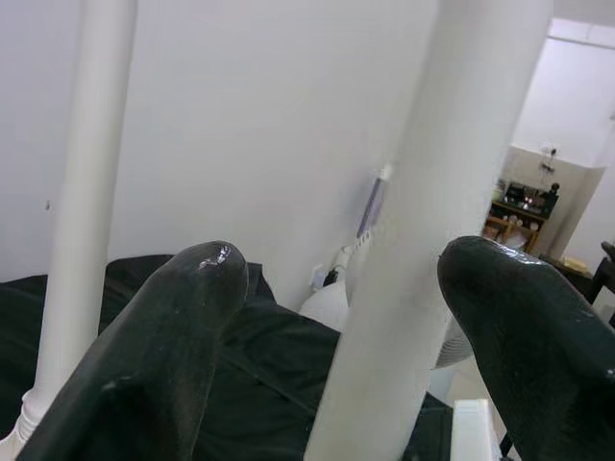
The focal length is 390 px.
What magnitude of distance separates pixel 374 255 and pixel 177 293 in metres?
0.060

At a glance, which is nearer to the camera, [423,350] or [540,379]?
[540,379]

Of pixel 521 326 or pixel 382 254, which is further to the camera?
pixel 382 254

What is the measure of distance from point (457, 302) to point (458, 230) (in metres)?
0.023

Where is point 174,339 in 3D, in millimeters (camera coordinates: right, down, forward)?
(-21, 17, 61)

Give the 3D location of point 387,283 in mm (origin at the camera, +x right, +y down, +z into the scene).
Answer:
(22, 15, 106)

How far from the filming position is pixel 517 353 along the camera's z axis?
6.7cm

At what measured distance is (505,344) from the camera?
0.070m

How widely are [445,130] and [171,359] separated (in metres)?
0.082

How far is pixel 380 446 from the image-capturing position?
0.112m

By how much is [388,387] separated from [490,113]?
8.0 centimetres

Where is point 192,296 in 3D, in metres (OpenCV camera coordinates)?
(-0.021, 0.012, 0.070)

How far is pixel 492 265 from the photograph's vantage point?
79 millimetres

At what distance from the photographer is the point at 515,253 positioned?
0.079m

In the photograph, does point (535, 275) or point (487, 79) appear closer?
point (535, 275)

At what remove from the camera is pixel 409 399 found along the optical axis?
0.113 metres

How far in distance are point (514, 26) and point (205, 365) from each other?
10.2cm

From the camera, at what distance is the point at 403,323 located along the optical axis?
0.345 feet

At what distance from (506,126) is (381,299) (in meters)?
0.057

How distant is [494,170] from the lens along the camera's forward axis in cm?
10.4

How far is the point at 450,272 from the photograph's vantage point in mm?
91
